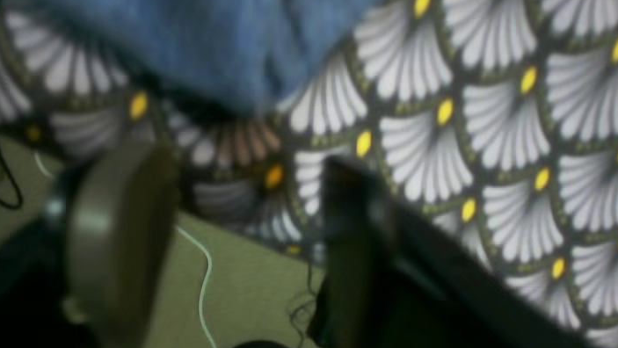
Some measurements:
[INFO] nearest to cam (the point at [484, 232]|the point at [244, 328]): point at [484, 232]
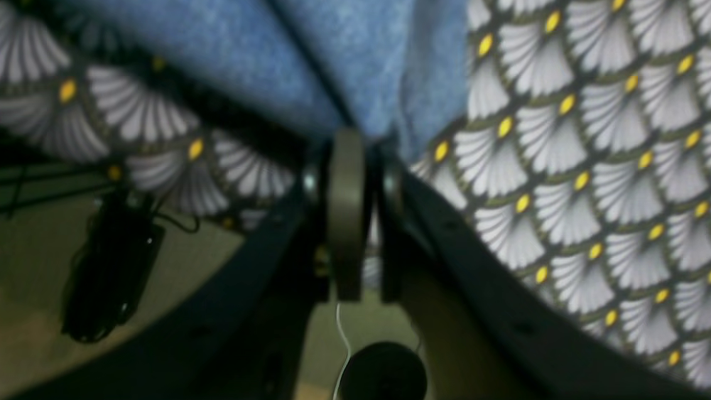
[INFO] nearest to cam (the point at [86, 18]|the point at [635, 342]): point at [86, 18]
